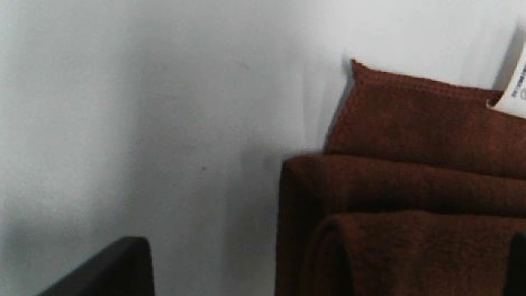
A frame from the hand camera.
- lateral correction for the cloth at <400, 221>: Right by 0.7 in
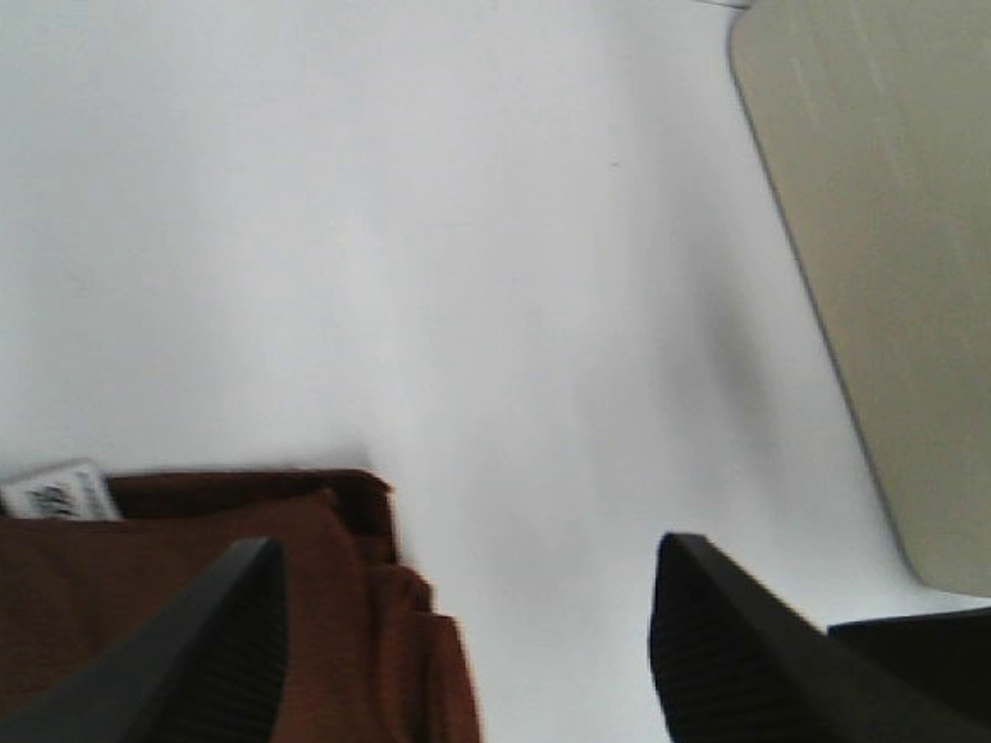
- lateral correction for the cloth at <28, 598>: Left by 4.1 in
